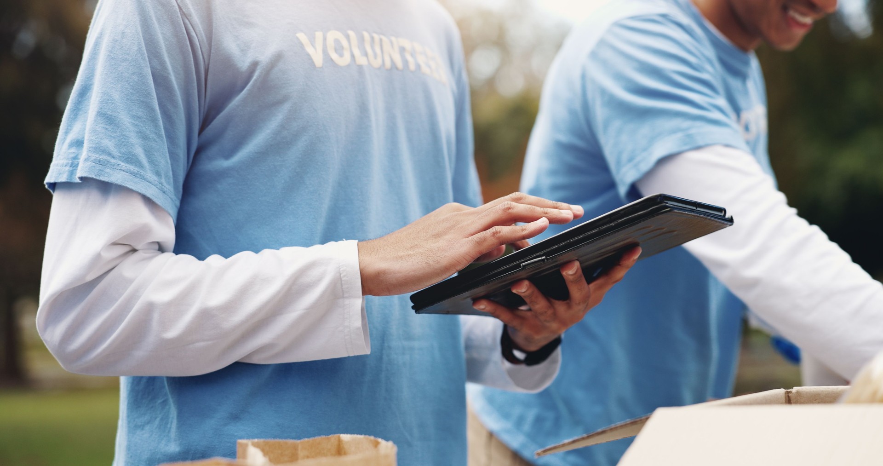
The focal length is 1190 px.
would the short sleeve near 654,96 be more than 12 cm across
Yes

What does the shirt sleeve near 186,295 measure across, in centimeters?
12.6 cm

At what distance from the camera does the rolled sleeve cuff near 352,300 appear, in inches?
37.0 in

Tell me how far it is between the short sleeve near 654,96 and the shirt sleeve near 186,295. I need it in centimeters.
55.6 cm

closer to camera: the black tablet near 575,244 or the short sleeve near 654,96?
The black tablet

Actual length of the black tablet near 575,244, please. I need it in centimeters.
26.1 cm

